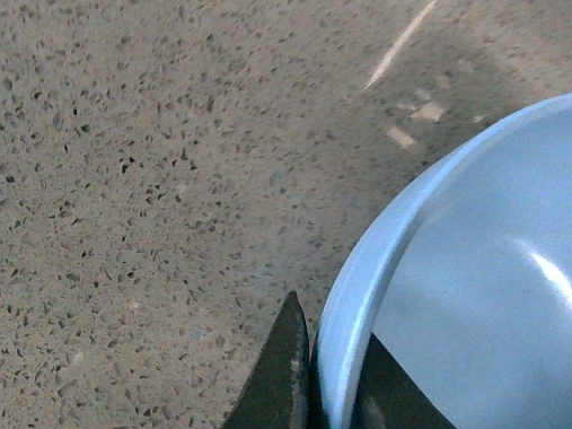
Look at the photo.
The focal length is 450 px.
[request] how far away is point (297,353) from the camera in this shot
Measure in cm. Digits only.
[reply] 8
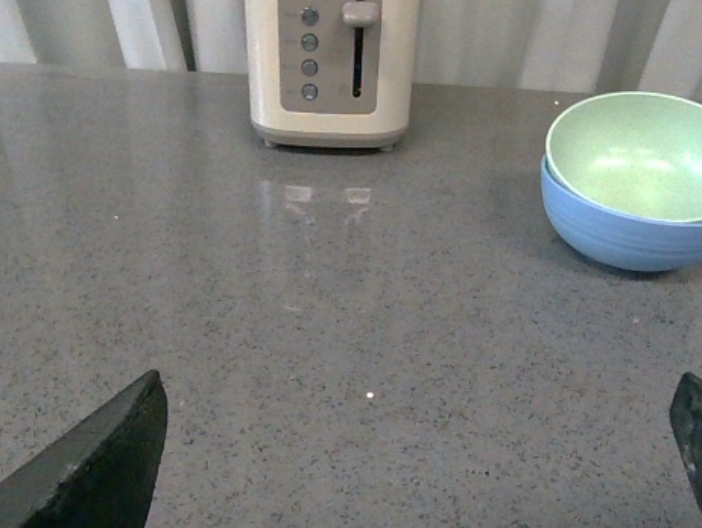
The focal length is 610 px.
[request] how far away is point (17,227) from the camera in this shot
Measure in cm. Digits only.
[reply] 44
